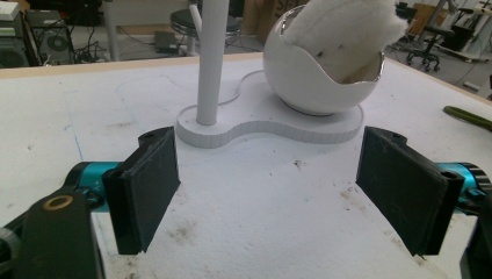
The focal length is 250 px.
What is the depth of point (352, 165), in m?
0.262
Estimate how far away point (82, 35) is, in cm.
203.7
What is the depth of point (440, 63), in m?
3.291
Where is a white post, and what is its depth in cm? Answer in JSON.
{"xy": [207, 79], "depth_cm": 22.6}
